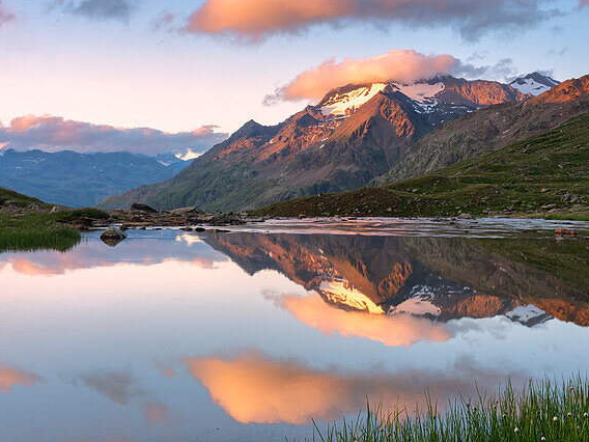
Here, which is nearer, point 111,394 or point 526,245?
point 111,394

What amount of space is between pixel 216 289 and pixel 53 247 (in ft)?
83.3

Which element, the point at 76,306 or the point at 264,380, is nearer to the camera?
the point at 264,380

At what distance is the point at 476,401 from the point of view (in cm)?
981

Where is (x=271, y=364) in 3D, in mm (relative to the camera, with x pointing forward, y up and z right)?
(12970, -3395, -502)

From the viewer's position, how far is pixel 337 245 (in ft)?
160

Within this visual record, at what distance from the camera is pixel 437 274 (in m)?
28.4

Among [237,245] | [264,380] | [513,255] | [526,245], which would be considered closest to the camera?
[264,380]

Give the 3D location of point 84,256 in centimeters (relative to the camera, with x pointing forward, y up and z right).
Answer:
(3921, -256, -1371)

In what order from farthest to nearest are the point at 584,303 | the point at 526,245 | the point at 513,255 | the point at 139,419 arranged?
the point at 526,245 > the point at 513,255 > the point at 584,303 > the point at 139,419

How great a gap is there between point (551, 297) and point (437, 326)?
23.1 feet

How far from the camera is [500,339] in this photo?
48.2 ft

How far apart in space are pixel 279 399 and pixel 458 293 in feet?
46.4

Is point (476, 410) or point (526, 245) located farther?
point (526, 245)

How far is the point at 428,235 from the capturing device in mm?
57867

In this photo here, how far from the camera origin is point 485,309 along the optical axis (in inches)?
749

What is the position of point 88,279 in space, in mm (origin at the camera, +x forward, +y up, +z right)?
(28054, -2930, -9662)

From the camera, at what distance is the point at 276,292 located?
80.1ft

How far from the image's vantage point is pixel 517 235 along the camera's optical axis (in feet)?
179

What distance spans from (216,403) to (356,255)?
29.5m

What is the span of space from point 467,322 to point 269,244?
35.5m

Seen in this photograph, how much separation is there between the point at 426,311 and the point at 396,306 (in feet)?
5.03

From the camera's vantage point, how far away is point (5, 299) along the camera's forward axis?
2222 cm
